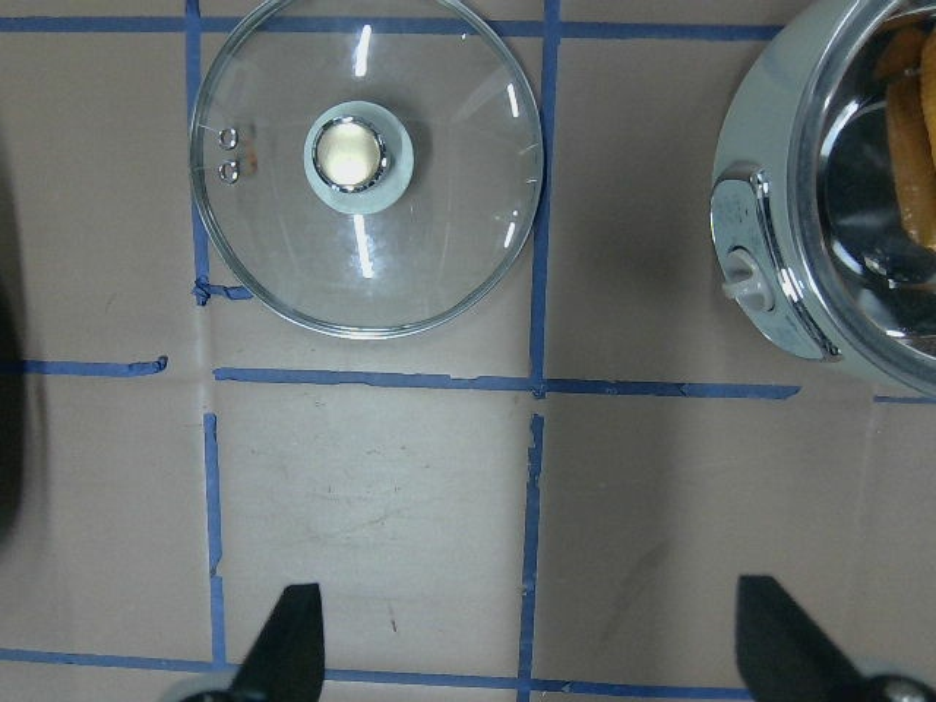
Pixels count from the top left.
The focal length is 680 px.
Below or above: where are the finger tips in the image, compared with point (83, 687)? In the image, the finger tips are above point (83, 687).
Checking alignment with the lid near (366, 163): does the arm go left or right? It's left for the lid near (366, 163).
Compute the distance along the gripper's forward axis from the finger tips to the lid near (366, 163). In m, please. Approximately 0.25 meters.
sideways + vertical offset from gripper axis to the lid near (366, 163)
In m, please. Move 0.07 meters left and 0.14 meters up.
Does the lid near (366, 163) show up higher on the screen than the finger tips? Yes.
